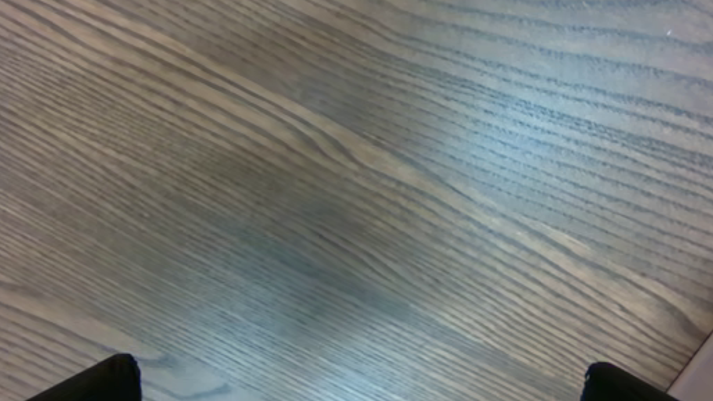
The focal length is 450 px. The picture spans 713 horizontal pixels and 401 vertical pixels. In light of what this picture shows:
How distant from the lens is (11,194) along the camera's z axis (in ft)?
0.822

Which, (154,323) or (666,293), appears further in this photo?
(154,323)

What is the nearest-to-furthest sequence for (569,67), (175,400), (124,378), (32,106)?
(124,378)
(569,67)
(32,106)
(175,400)

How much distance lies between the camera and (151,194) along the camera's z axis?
0.244m

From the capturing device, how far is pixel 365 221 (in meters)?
0.237

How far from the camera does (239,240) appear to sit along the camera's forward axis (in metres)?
0.245

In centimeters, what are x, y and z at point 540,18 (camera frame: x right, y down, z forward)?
(8.8, -8.7, 21.6)

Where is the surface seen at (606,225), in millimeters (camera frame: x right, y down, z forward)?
(129, 13, 228)

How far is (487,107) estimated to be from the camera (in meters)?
0.224

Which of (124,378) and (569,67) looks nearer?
(124,378)

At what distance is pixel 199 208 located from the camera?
244 millimetres

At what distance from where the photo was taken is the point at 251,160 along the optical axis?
0.237 m

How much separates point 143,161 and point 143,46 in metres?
0.058

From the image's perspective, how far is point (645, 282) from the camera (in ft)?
0.758

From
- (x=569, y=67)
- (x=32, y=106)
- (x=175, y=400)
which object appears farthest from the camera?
(x=175, y=400)

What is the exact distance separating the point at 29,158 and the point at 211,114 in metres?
0.105

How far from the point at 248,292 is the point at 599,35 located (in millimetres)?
221

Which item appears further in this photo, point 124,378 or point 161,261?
point 161,261

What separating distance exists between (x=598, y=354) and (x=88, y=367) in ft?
0.963

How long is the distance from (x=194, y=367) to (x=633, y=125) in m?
0.270

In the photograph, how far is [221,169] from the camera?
239mm

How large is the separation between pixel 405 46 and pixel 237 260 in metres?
0.142

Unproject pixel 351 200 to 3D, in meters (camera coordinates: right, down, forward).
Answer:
(-0.002, 0.000, 0.236)
